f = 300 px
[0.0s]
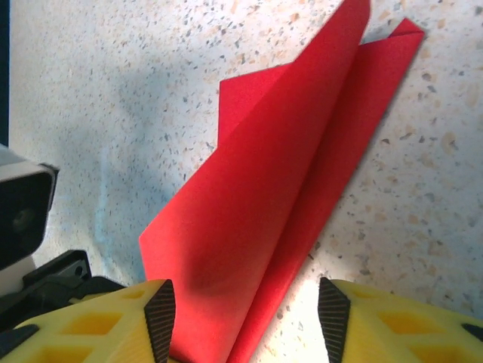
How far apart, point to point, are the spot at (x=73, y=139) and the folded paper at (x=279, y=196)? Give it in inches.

Around 10.8in, point to point.

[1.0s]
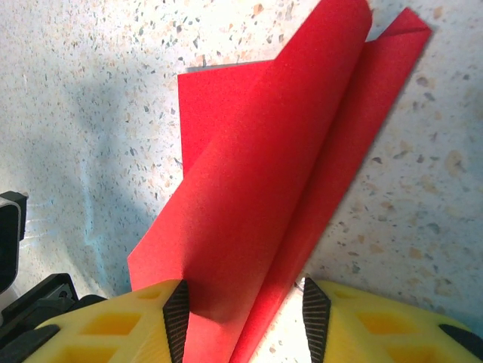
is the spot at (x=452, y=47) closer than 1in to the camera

no

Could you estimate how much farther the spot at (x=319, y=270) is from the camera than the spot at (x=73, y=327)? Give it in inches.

Estimated 1.1in.

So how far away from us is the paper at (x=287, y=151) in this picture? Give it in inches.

Estimated at 3.0in.

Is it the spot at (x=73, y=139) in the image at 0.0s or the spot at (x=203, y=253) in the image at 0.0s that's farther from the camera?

Probably the spot at (x=73, y=139) in the image at 0.0s.

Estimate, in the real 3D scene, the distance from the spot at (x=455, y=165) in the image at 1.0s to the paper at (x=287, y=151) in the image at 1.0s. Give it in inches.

1.5in or so.

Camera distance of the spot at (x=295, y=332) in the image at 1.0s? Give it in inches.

4.0in from the camera.

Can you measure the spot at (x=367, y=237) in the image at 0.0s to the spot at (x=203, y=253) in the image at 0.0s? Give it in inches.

About 2.1in apart.

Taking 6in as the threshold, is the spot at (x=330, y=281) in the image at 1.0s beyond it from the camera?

no

